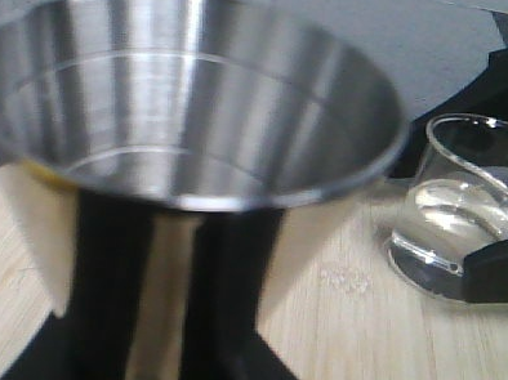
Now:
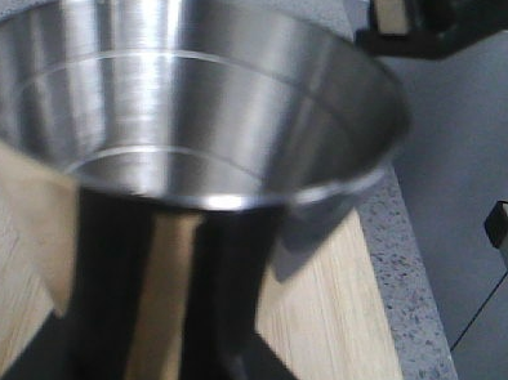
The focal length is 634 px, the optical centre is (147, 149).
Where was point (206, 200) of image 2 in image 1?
moved
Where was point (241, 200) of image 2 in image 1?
moved
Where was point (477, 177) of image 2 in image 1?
out of view
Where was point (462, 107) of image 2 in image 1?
out of view
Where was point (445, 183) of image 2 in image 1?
out of view
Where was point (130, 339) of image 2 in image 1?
on the gripper
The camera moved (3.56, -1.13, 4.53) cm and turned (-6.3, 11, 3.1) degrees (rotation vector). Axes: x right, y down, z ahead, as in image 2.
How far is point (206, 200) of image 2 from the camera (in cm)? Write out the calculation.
Same point in image 1: it moved, so can't triangulate
Depth ~ 5.6 cm
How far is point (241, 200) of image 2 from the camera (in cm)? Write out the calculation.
Same point in image 1: it moved, so can't triangulate
Depth ~ 5.5 cm
